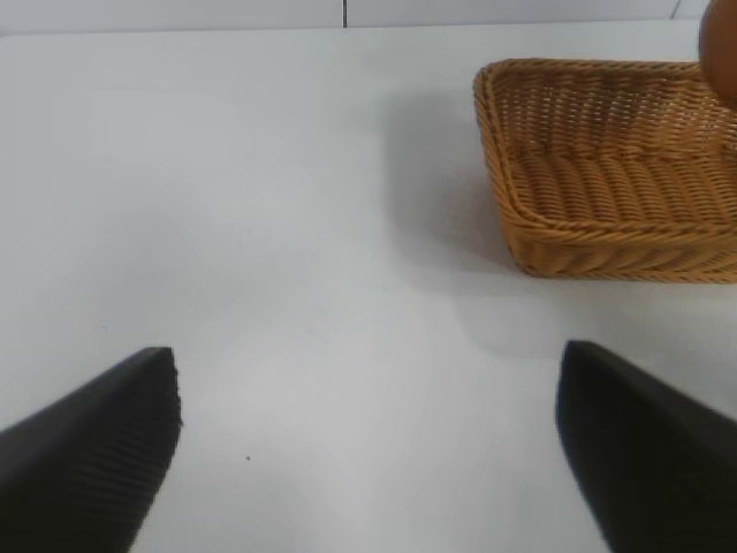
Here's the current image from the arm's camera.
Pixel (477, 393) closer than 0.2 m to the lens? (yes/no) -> no
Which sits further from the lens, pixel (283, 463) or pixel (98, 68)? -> Pixel (98, 68), it's more distant.
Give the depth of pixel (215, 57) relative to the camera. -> Looks like 0.632 m.
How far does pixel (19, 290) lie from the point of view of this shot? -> It's 0.437 m away.
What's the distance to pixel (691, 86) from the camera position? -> 0.499 m or so.
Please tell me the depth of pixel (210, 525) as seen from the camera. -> Looks like 0.341 m.
